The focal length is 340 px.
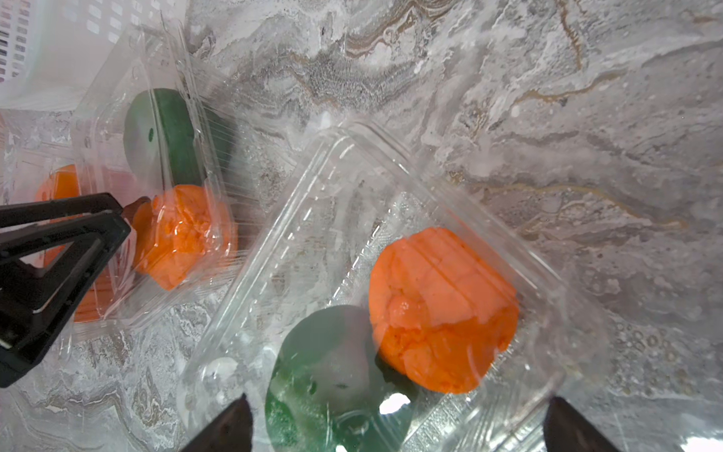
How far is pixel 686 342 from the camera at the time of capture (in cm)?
11.9

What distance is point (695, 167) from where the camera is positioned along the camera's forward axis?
4.74 inches

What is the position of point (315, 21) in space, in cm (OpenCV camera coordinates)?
(-3.1, -13.5, 24.3)

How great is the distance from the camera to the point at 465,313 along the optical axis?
12.7 centimetres

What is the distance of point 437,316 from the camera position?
0.425ft

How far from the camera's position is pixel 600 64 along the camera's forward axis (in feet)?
0.46

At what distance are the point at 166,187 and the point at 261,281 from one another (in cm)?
8.7

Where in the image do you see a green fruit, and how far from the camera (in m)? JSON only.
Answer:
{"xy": [328, 399], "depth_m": 0.140}

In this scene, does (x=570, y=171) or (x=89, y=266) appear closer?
(x=570, y=171)

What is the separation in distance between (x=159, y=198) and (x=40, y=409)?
18.23 inches

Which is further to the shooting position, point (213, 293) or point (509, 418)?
point (213, 293)

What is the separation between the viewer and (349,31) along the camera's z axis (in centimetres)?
22.5

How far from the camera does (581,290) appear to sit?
0.461ft

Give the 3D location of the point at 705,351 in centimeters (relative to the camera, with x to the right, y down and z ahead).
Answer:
(13.1, 4.5, 11.6)

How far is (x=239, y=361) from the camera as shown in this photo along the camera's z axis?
26.9 cm

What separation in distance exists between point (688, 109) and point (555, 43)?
0.06 meters

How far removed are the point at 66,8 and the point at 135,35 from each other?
50mm

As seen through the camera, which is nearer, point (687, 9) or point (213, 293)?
point (687, 9)
